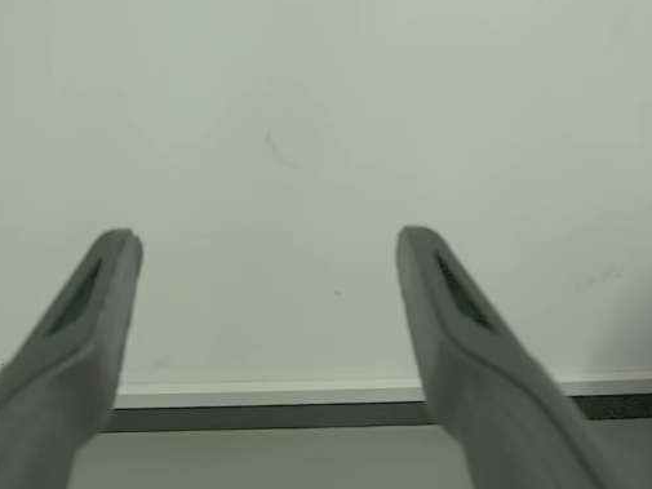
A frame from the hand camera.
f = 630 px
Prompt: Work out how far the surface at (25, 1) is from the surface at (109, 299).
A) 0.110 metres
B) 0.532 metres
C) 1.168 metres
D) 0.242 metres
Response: B)

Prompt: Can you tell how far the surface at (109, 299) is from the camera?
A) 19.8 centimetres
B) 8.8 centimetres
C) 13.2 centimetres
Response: B)

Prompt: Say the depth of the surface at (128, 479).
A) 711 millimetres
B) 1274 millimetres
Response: A)

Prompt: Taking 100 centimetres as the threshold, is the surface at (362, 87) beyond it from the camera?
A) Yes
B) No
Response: B)

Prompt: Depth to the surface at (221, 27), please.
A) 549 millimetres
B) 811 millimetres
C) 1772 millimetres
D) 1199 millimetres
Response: A)

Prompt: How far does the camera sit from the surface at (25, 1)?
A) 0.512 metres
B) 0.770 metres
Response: A)

